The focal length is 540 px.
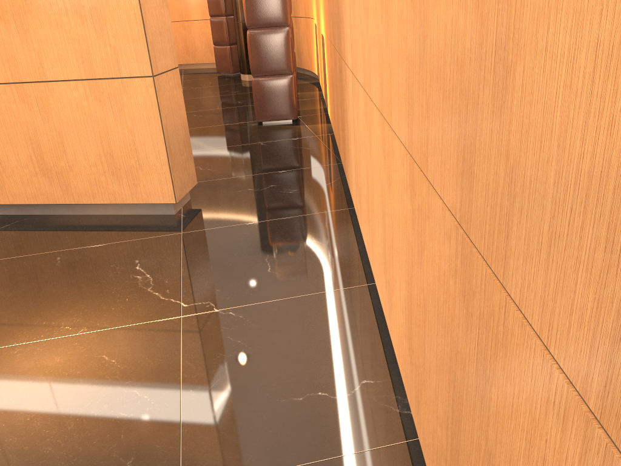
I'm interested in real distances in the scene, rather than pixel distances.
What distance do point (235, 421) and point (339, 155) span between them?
126 inches

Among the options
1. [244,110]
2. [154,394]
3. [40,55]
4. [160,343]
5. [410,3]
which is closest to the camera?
[410,3]

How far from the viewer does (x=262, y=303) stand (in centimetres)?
257

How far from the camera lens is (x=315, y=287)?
2.67 meters

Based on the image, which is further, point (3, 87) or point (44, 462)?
point (3, 87)

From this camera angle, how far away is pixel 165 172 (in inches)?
139

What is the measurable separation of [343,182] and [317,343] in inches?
80.0

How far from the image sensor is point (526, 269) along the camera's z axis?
0.70m

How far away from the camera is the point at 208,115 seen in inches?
264

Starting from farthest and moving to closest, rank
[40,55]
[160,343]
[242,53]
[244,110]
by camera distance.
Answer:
1. [242,53]
2. [244,110]
3. [40,55]
4. [160,343]

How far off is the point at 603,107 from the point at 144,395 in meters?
1.92

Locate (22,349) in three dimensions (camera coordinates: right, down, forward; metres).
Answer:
(-1.27, 0.51, 2.36)

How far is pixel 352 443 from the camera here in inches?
68.9

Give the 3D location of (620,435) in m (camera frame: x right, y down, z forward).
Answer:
(0.29, 0.19, 0.51)

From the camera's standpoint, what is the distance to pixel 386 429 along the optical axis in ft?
5.90

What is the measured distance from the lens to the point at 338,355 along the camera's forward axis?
2174mm

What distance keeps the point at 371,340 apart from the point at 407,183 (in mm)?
960

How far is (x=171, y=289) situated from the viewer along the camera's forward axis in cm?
276

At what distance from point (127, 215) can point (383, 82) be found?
98.8 inches

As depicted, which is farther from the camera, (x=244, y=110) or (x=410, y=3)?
(x=244, y=110)

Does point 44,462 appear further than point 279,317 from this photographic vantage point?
No

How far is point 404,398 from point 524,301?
1311mm

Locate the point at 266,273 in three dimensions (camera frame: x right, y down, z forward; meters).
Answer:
(-0.23, 0.22, 2.84)
